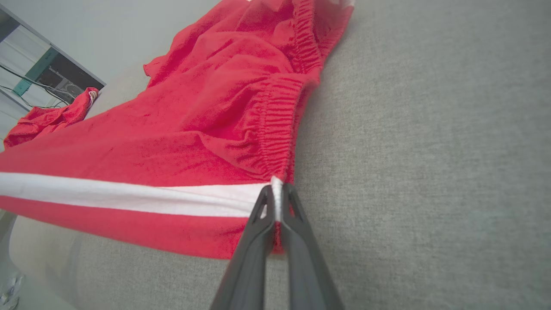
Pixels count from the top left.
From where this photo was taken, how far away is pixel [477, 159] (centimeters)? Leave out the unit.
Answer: 9.9
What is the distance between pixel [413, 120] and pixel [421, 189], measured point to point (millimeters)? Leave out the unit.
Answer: 42
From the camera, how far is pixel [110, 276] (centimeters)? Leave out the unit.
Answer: 18.1
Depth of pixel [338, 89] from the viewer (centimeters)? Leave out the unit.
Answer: 15.4
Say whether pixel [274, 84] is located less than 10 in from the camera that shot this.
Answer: yes
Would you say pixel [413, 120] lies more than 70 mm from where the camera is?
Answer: yes
